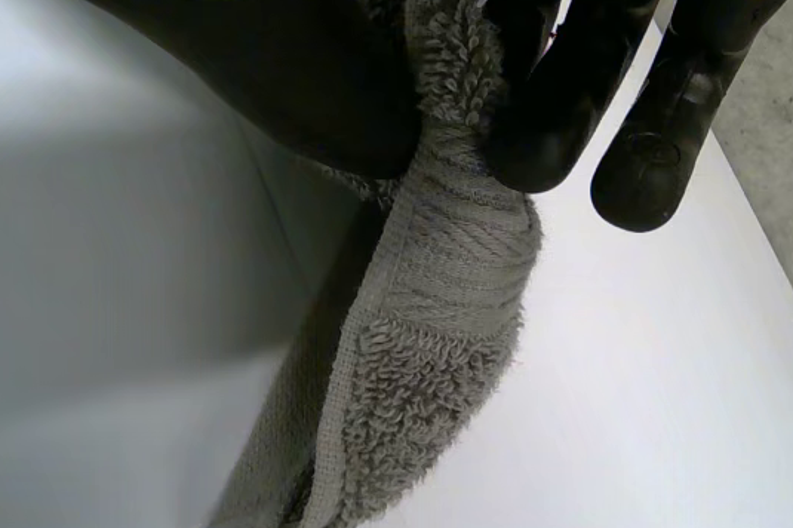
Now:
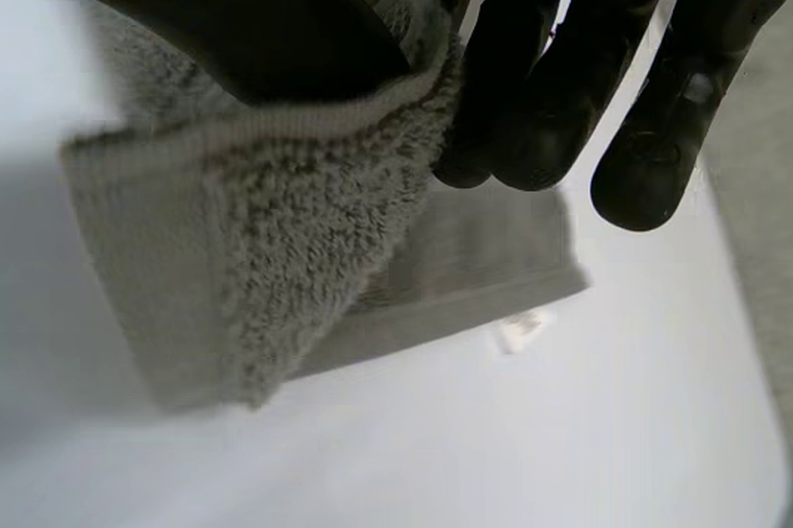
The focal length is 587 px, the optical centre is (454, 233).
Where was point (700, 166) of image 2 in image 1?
[753, 215]
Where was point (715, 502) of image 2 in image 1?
out of view
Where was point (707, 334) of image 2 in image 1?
out of view
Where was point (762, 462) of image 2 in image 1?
out of view
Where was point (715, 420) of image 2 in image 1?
out of view
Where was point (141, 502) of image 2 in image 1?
out of view
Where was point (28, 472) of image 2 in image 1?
out of view
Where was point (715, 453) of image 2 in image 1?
out of view
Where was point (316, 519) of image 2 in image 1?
out of view
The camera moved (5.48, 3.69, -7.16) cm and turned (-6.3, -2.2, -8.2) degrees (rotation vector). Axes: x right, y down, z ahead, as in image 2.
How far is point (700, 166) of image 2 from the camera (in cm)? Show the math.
Same point in image 1: (753, 215)
Lens distortion: small
Without the rotation = (753, 215) rotated by (6.3, 2.2, 8.2) degrees = (788, 195)
Disparity in x = 788 - 700 = 88 px
Pixels from centre = 788 - 454 = 334 px
Depth = (focal length · move right - pixels from centre · move ahead) / disparity = (587 · 5.48 - 334 · (-7.16)) / 88 = (3216.76 - (-2391.44)) / 88 = 5608.2 / 88 = 63.7 cm
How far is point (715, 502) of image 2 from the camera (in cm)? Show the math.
Same point in image 1: out of view, so can't triangulate
Estimated depth ≈ 47.3 cm
